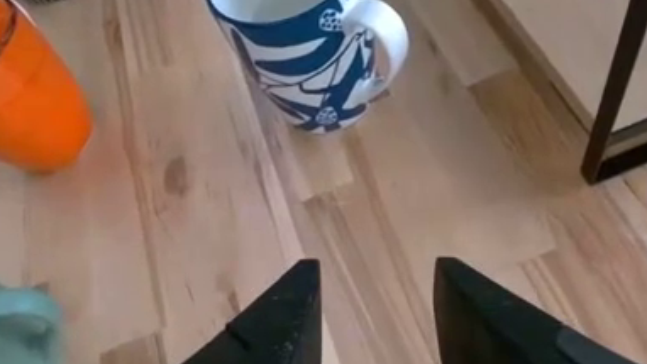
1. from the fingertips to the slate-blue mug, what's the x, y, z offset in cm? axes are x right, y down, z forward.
-2.6, -10.1, 15.5
